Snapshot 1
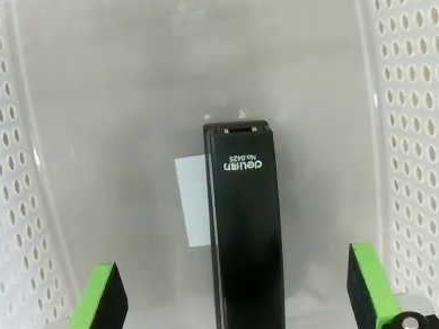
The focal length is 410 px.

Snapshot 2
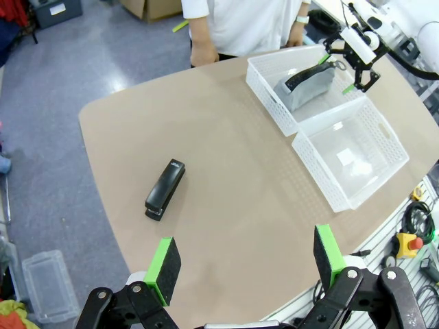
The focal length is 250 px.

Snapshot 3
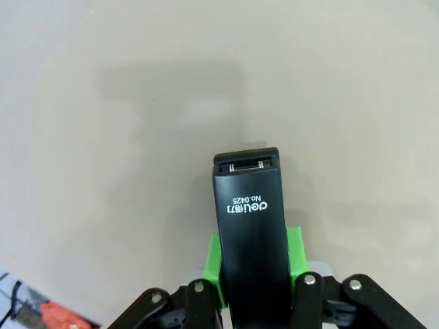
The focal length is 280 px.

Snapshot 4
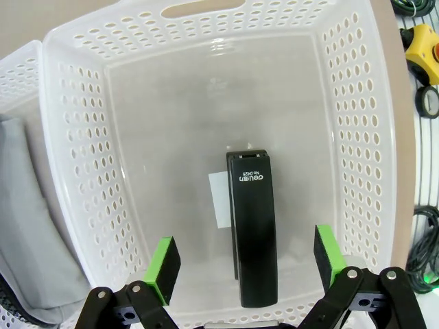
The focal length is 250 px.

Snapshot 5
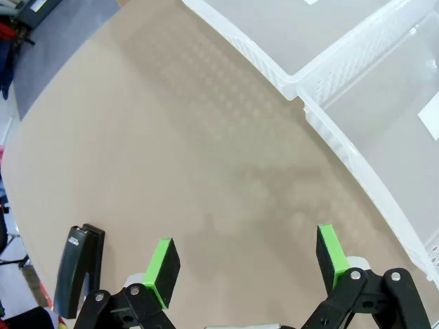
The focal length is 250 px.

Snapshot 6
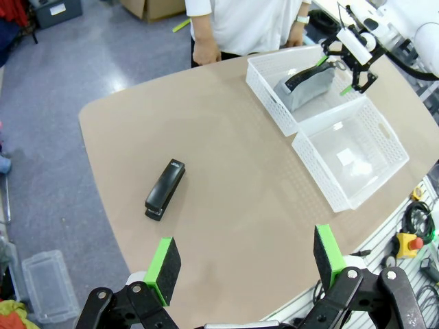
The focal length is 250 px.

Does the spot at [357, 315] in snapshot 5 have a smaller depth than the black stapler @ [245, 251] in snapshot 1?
no
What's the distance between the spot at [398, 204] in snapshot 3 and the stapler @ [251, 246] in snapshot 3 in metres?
0.132 metres
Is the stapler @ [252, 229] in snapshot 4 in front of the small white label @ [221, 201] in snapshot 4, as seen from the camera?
yes
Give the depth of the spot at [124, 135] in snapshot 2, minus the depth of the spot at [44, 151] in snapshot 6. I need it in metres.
-0.874 metres
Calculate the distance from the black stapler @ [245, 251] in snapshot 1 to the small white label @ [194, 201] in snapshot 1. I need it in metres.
0.051 metres
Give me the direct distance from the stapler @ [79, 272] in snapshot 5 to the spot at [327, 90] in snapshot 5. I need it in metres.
0.320 metres
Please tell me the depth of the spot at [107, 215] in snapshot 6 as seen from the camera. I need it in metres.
0.448 metres
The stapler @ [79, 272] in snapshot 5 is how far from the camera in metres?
0.239 metres
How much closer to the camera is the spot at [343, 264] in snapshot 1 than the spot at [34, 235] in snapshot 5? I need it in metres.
0.086 metres
